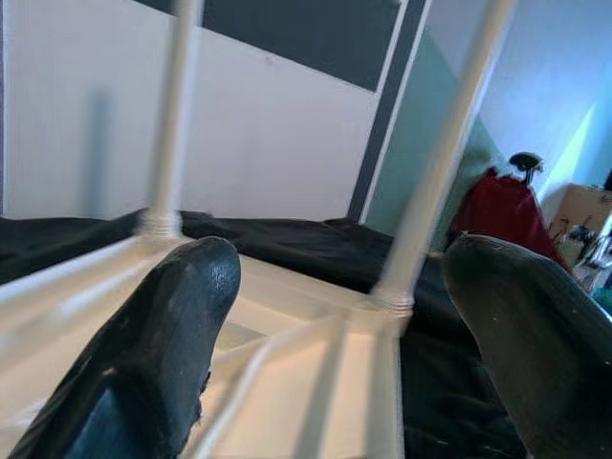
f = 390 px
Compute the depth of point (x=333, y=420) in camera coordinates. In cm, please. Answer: 28.6 cm
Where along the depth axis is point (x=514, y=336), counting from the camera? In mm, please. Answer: 75 mm
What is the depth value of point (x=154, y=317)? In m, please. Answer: 0.065 m
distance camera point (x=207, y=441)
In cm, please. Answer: 24.5 cm
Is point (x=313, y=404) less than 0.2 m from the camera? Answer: nope
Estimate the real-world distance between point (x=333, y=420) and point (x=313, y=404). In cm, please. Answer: 2.0 cm
